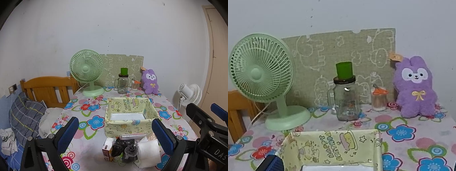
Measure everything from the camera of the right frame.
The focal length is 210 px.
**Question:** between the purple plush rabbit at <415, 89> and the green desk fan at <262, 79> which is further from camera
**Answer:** the purple plush rabbit

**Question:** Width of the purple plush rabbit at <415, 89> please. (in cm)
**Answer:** around 12.4cm

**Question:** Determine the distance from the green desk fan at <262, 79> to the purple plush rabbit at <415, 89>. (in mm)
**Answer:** around 473mm

